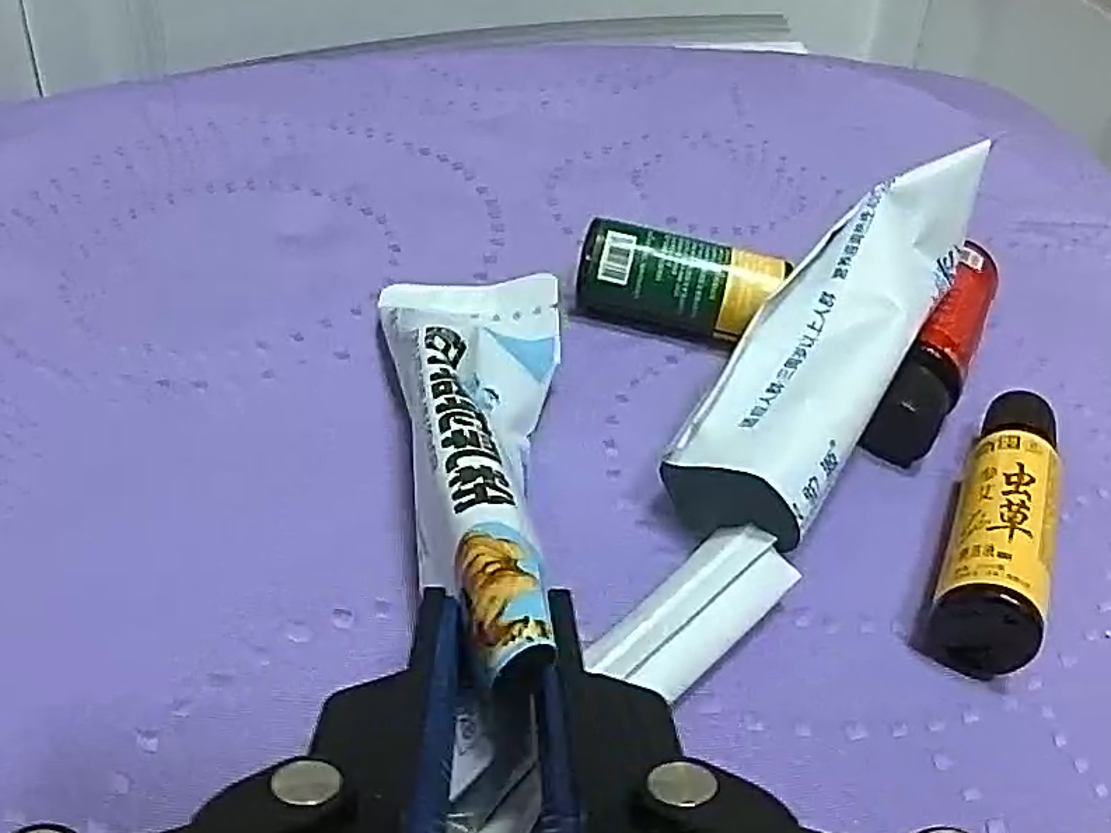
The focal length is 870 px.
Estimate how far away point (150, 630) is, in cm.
15.2
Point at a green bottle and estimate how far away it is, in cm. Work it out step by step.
Pixel: (673, 280)
Edges: (668, 336), (691, 236)
Size in pixels = sqrt((691 - 668)**2 + (336 - 236)**2) = 103 px
Real size ~ 2.6 cm
Distance from the camera = focal length * real size / size in pixels = 870 * 2.6 / 103 = 22.0 cm
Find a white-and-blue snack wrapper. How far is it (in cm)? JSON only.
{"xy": [477, 413], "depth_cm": 15.5}
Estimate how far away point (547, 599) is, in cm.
11.8
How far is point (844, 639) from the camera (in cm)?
15.5
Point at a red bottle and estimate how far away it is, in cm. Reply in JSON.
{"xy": [946, 343], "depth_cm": 18.8}
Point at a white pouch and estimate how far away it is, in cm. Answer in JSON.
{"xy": [820, 343], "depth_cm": 16.7}
